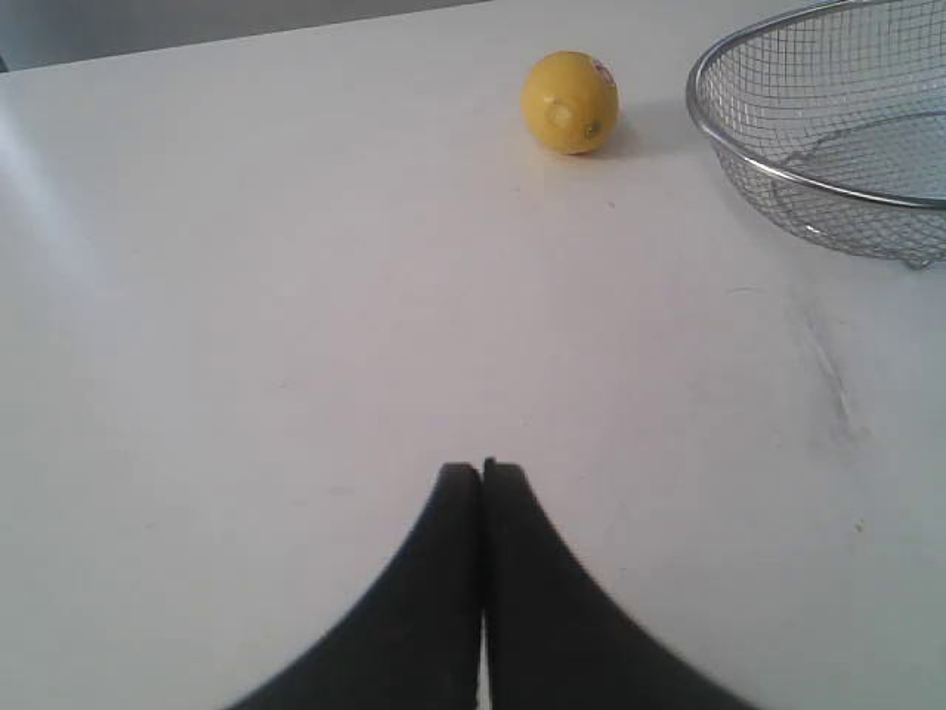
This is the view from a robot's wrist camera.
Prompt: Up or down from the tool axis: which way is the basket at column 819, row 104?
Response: It's up in the gripper's frame.

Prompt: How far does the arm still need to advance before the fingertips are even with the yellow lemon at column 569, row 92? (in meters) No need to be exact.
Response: Around 0.33 m forward.

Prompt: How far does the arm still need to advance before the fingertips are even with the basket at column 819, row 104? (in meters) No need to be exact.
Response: Around 0.33 m forward.

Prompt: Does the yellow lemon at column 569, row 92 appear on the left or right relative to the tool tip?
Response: Easy: right.

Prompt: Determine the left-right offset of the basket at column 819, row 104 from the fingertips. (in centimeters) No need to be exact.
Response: Roughly 19 cm right.

